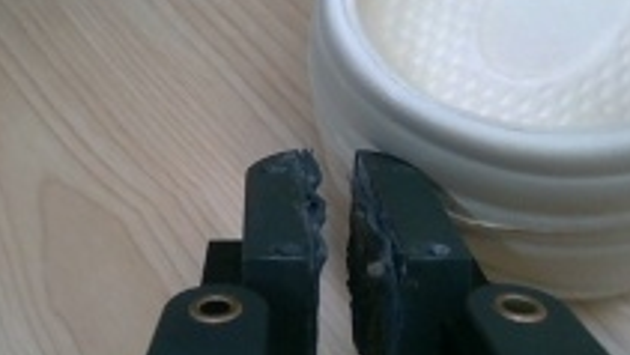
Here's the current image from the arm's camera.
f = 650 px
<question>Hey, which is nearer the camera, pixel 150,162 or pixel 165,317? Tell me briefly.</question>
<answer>Pixel 165,317 sits closer.</answer>
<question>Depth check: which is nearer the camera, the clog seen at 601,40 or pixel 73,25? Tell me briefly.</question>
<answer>It's the clog seen at 601,40.</answer>
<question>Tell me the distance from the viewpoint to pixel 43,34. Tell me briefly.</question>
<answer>18.0 centimeters, roughly.</answer>
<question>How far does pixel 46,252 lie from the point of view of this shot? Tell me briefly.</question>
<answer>Its depth is about 14.5 centimeters.</answer>
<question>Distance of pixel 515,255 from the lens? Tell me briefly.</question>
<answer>Around 9.6 centimeters.</answer>
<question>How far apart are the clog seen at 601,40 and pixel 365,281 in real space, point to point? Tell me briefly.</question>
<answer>Just about 5.2 centimeters.</answer>
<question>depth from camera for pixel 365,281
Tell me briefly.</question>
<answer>Close to 8.8 centimeters.</answer>
